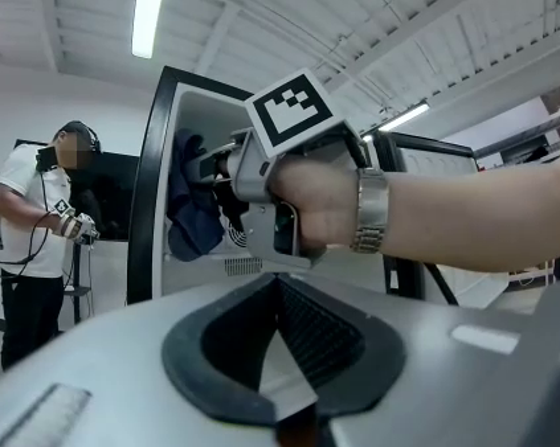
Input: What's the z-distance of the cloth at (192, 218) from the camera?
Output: Looks like 0.201 m.
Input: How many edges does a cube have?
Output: Twelve edges
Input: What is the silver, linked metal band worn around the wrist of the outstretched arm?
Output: It appears to be a metal wristwatch or bracelet.
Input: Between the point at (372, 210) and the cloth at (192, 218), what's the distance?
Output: Around 0.170 m, point to point.
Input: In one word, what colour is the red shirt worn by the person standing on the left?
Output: White
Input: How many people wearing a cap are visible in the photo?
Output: One person
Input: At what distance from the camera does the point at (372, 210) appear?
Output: I'd estimate 0.144 m.
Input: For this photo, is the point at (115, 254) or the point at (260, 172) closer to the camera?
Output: Closer: the point at (260, 172)
